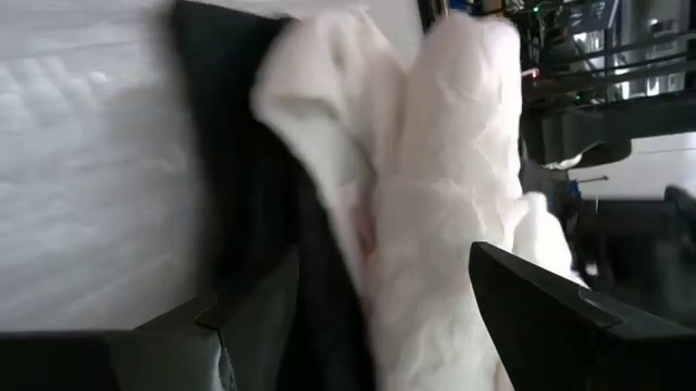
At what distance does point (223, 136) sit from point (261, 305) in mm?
107

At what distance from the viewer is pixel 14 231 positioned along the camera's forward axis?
0.328 ft

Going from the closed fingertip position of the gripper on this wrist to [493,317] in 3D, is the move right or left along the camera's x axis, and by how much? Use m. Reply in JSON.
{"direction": "right", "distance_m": 0.027}

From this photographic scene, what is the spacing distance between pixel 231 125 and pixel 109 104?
5.0cm

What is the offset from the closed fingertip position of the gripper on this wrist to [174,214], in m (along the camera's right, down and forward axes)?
(-0.081, -0.013, 0.032)

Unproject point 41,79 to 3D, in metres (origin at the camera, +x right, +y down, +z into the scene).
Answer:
(-0.095, -0.037, 0.107)

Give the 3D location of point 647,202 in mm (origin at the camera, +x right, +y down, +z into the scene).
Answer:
(232, 2, 272)

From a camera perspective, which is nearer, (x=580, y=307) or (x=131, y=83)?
(x=580, y=307)

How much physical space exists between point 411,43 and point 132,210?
13.72 inches

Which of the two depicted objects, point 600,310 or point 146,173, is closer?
point 600,310

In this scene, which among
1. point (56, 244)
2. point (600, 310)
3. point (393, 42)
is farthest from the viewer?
point (393, 42)

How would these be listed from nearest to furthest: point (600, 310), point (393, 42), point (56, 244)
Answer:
point (600, 310) < point (56, 244) < point (393, 42)

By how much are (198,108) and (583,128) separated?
0.449m

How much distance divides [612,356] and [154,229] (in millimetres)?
142

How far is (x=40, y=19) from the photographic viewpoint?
108mm

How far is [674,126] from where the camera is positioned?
0.398 meters

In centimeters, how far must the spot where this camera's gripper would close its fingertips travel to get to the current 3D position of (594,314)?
5.8

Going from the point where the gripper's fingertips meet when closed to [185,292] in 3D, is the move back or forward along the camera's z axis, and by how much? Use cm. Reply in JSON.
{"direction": "forward", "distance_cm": 3.4}

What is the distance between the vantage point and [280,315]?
0.294 ft

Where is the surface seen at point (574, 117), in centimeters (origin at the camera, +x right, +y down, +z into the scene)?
(27.4, -10.0, 42.7)

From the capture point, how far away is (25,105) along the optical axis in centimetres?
10.3

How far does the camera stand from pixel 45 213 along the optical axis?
0.347 feet

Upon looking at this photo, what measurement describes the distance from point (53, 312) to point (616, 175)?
16.727 ft

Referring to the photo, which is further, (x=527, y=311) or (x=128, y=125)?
(x=128, y=125)

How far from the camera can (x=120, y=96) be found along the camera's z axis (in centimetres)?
12.6

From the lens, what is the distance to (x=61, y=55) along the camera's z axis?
112 mm

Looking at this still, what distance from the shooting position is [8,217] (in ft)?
0.325
